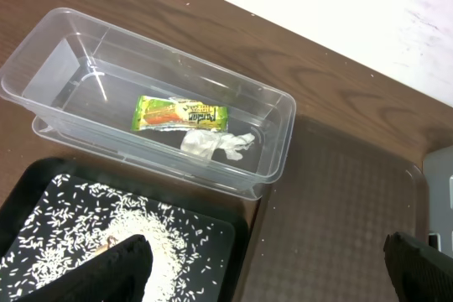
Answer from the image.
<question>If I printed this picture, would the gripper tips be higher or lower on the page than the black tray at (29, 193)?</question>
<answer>Lower</answer>
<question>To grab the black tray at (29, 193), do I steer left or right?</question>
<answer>Left</answer>
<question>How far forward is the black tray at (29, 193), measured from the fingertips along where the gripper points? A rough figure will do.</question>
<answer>Around 201 mm</answer>
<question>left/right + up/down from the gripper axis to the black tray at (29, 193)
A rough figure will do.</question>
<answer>Left: 289 mm, down: 119 mm</answer>
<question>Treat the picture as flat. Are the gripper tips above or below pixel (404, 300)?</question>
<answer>Above</answer>
